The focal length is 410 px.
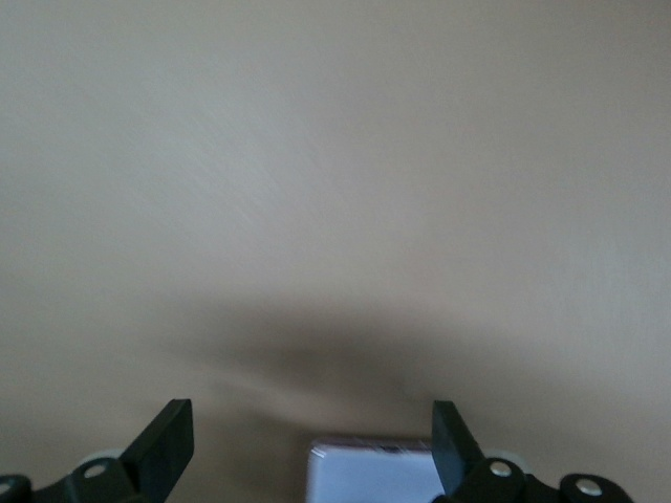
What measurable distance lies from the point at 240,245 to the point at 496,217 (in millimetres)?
126

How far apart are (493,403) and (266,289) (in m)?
0.13

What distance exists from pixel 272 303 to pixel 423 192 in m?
0.09

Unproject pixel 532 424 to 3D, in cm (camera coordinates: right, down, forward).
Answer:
(9.8, 8.6, 20.5)

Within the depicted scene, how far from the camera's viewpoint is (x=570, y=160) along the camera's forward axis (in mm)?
202

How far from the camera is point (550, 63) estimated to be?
0.20 metres

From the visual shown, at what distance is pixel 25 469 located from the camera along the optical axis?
191 millimetres

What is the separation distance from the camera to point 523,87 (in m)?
0.20

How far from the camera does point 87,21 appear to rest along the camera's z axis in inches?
7.34

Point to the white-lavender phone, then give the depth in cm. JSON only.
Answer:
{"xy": [372, 473], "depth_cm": 19.1}

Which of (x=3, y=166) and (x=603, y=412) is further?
(x=603, y=412)

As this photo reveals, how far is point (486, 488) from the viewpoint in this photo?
9.7 cm

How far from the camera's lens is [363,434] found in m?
0.20

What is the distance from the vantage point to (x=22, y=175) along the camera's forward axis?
18.7 cm

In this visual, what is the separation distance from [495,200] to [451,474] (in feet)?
0.42

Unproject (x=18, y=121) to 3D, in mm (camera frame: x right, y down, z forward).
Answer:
(-148, -62, 186)
